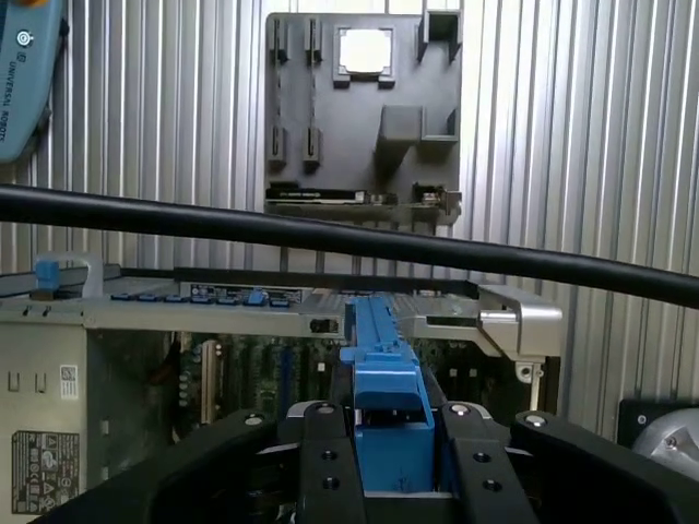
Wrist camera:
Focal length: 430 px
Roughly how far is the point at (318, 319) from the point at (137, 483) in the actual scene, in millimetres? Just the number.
226
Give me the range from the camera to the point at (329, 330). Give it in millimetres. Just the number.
306
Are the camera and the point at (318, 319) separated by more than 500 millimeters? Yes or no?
no
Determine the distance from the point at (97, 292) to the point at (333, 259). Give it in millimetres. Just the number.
226
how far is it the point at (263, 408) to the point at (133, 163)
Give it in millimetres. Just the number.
302
